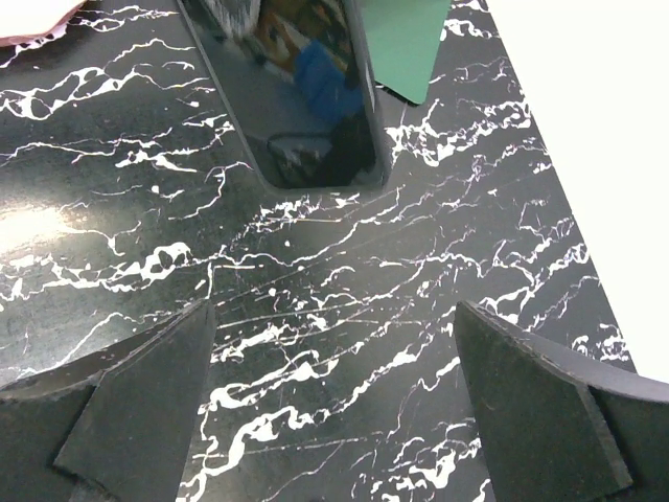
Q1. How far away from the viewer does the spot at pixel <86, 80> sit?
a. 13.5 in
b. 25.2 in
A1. a.

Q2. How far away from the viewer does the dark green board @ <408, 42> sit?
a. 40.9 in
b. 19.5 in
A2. b.

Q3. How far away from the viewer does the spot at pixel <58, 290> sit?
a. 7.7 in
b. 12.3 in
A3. b.

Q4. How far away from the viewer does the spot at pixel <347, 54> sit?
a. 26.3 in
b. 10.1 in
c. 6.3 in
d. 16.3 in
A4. c.

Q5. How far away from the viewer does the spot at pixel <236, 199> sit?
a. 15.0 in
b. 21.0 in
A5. a.

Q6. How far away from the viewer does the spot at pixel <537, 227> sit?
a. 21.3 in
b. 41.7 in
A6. a.

